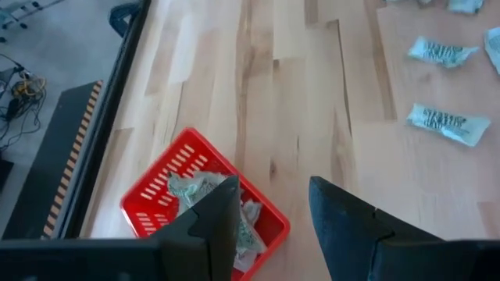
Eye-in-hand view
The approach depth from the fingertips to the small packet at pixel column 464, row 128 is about 4.3 in.
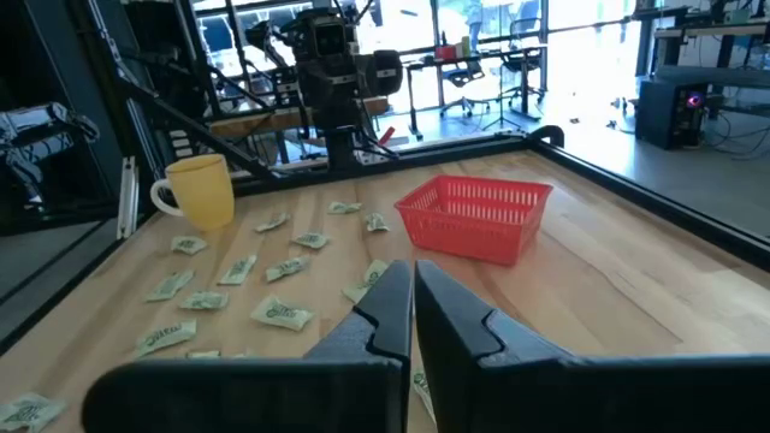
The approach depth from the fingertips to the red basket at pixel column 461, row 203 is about 15.4 in.
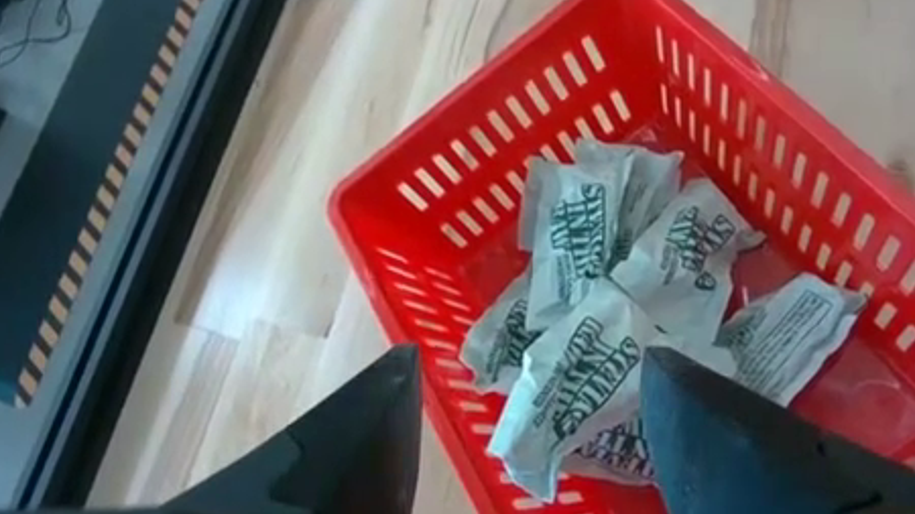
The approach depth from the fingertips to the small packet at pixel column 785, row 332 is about 2.2 in.
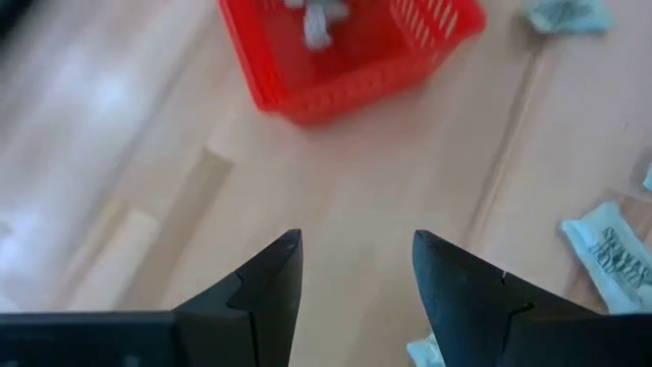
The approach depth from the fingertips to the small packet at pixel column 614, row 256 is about 2.0 in.
